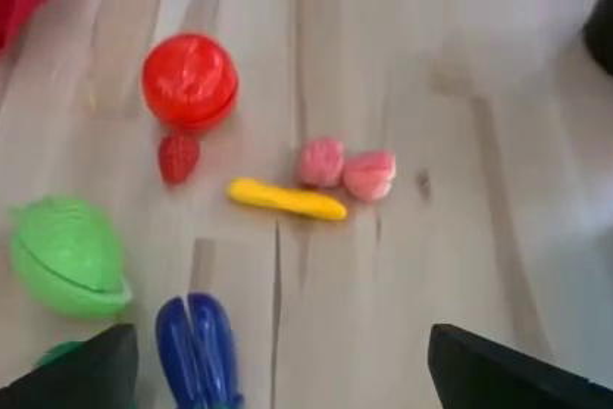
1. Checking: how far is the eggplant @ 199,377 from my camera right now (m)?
Around 0.198 m.
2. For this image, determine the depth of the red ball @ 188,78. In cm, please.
25.8 cm, roughly.
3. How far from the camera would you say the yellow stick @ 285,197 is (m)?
Around 0.256 m.
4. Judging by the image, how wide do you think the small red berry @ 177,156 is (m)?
It measures about 0.022 m.
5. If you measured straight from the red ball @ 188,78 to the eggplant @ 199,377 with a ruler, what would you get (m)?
Looks like 0.159 m.
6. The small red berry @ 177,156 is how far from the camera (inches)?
That's 10.2 in.
